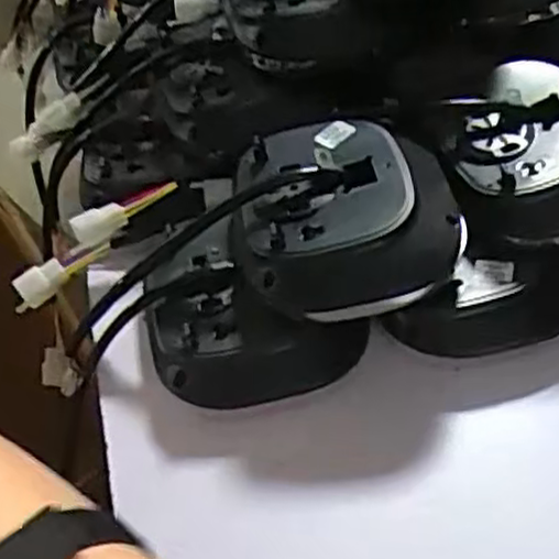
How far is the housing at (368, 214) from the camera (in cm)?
42.4
